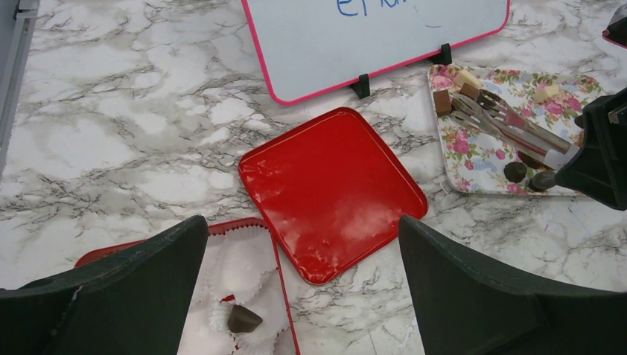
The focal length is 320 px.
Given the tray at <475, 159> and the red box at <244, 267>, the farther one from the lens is the tray.
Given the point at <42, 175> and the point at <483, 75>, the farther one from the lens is the point at <483, 75>.
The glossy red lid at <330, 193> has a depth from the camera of 40.1 cm.
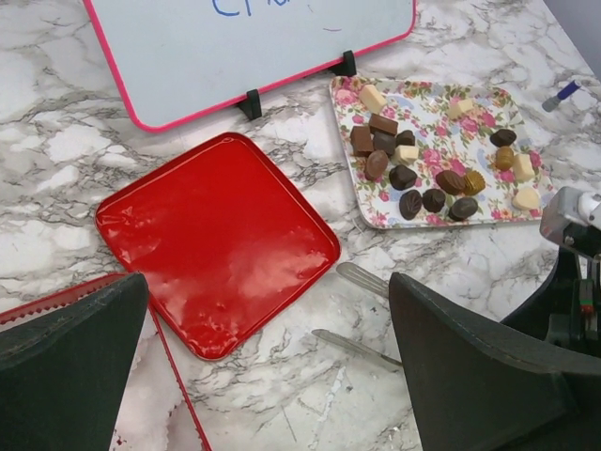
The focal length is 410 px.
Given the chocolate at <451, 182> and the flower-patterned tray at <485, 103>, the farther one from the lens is the flower-patterned tray.
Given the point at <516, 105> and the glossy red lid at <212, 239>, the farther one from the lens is the point at <516, 105>.
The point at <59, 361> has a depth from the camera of 8.7 cm.
